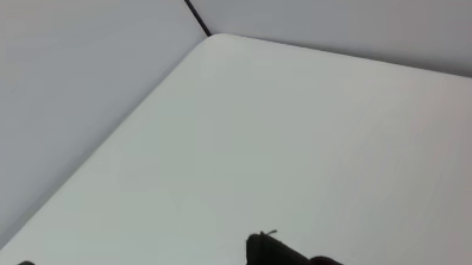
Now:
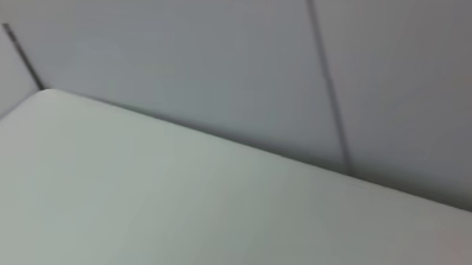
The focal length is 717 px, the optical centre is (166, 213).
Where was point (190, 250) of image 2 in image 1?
[377, 188]
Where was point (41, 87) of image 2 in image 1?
[208, 33]
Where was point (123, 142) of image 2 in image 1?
[295, 81]
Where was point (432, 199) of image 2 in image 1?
out of view
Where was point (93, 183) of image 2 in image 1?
[267, 126]
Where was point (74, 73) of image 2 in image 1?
[240, 15]
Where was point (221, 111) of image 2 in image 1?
[403, 36]
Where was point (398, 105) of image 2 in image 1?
out of view
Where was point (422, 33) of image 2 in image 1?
out of view
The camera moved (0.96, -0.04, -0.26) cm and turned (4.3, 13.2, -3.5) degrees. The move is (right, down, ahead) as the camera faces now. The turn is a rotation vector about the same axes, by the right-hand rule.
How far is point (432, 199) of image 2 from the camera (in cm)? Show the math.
In image 1: out of view, so can't triangulate
Depth: about 51.1 cm
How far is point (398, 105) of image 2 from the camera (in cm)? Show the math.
In image 1: out of view, so can't triangulate
Depth: about 46.3 cm
